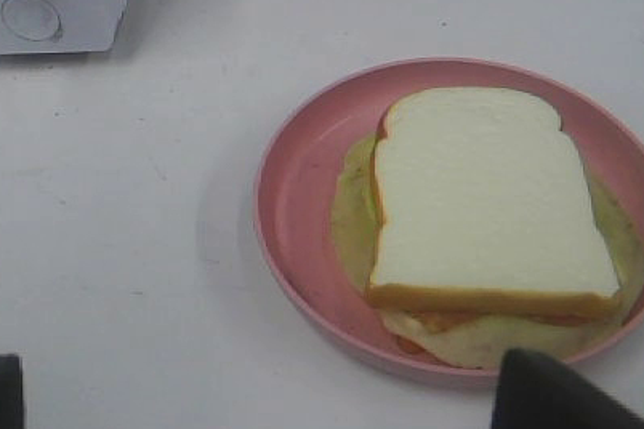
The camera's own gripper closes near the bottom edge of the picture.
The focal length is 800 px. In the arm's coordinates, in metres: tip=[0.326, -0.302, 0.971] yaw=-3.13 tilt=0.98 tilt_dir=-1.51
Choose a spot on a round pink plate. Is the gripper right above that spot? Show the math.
Round pink plate: at (298, 192)
Where the gripper would land: below the image
Gap right in the image ≈ 0.014 m
Gap up in the image ≈ 0.221 m
Image right, in the arm's axes = (cos(yaw), sin(yaw)) = (cos(-3.13), sin(-3.13)) = (-1.000, -0.012)
Image up, in the arm's axes = (-sin(yaw), cos(yaw)) = (0.012, -1.000)
Move = gap right × image right + gap up × image up = 0.014 × (-1.000, -0.012) + 0.221 × (0.012, -1.000) = (-0.011, -0.221) m
Goal = tip + move = (0.326, -0.302) + (-0.011, -0.221) = (0.315, -0.523) m
Distance to move = √((-0.011)² + (-0.221)²) = 0.221 m
Lined up (within 0.02 m)? 0.221 ≥ 0.02, so no
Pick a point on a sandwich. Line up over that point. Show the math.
Sandwich: at (486, 212)
Where the gripper would land: below the image
Gap right in the image ≈ 0.101 m
Gap up in the image ≈ 0.170 m
Image right, in the arm's axes = (cos(yaw), sin(yaw)) = (cos(-3.13), sin(-3.13)) = (-1.000, -0.012)
Image up, in the arm's axes = (-sin(yaw), cos(yaw)) = (0.012, -1.000)
Move = gap right × image right + gap up × image up = 0.101 × (-1.000, -0.012) + 0.170 × (0.012, -1.000) = (-0.099, -0.171) m
Goal = tip + move = (0.326, -0.302) + (-0.099, -0.171) = (0.227, -0.473) m
Distance to move = √((-0.099)² + (-0.171)²) = 0.198 m
Lined up before the move (within 0.02 m)? 0.198 ≥ 0.02, so no
